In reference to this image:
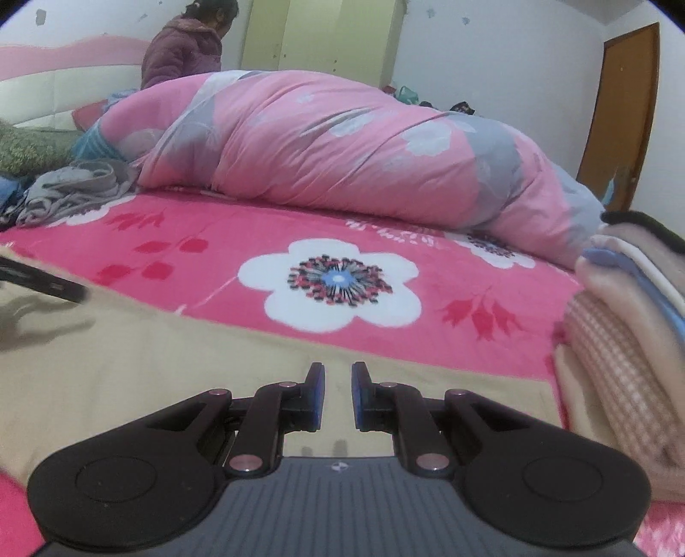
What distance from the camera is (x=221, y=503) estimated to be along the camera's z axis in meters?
0.044

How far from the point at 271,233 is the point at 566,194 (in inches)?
26.96

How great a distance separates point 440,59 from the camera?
179.2 cm

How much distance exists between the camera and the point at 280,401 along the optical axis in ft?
0.282

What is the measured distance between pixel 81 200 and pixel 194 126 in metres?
0.303

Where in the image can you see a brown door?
[625,112]

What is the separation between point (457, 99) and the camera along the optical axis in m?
1.914

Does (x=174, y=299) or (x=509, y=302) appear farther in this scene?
(x=509, y=302)

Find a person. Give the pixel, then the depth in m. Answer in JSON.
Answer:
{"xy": [189, 43], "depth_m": 0.701}

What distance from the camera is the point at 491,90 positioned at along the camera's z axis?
1.807 meters

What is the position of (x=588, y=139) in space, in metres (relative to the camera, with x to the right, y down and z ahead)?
(1.913, -1.182, 1.686)

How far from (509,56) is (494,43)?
14.7cm

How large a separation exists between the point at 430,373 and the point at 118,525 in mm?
311

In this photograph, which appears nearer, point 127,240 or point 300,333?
point 300,333

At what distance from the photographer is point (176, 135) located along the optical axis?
532 mm

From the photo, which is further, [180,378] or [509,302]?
[509,302]

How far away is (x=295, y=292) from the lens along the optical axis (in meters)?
0.399

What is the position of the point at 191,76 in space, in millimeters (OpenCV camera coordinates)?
(-335, -493, 547)

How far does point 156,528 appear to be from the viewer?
34 mm
